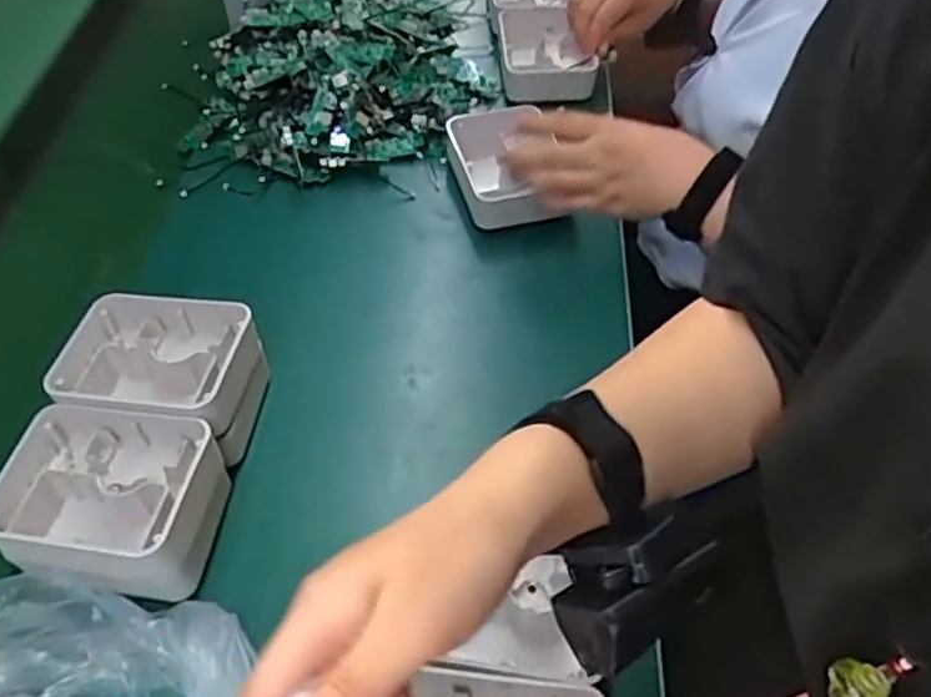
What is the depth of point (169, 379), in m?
0.54
